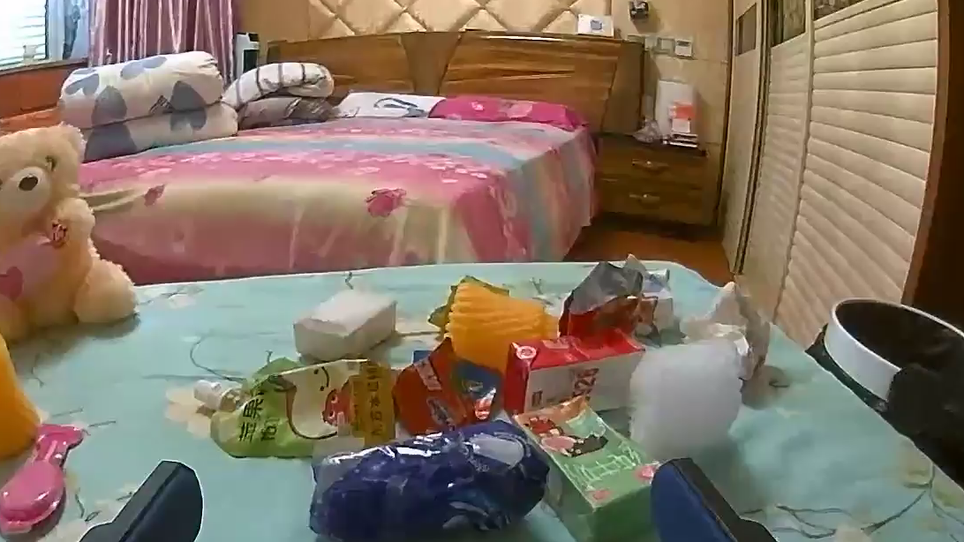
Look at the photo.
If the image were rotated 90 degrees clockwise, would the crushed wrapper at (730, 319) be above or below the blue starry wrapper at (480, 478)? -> Below.
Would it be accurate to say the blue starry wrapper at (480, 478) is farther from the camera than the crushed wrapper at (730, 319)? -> No.
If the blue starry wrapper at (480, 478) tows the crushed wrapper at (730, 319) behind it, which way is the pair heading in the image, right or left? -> Left.
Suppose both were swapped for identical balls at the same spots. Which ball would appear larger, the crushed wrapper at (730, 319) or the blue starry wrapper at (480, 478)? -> The blue starry wrapper.
